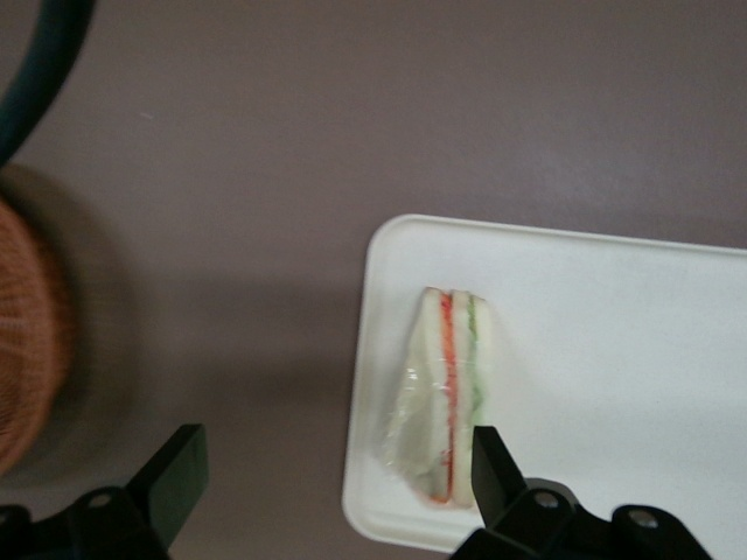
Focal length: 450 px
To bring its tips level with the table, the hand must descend 19.7 centimeters.
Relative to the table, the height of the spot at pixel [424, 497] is 1.6 centimeters.
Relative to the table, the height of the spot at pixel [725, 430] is 0.0 centimeters.
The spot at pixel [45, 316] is 5.5 centimeters above the table.
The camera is 35.0 centimeters above the table.
